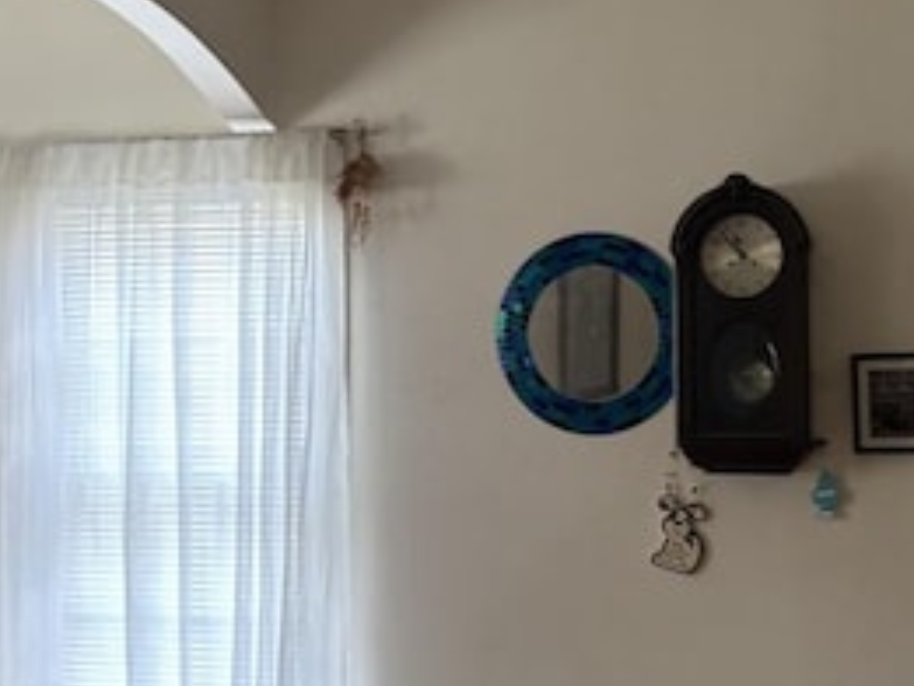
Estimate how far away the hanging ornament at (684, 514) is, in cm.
323.6
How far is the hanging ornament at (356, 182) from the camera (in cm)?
341.4
